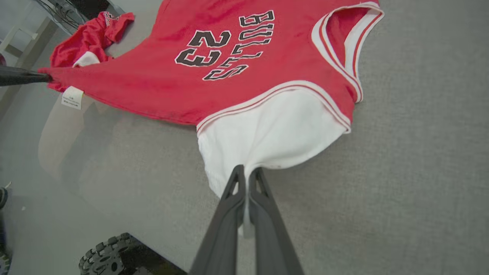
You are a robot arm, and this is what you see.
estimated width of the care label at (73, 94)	2.7 cm.
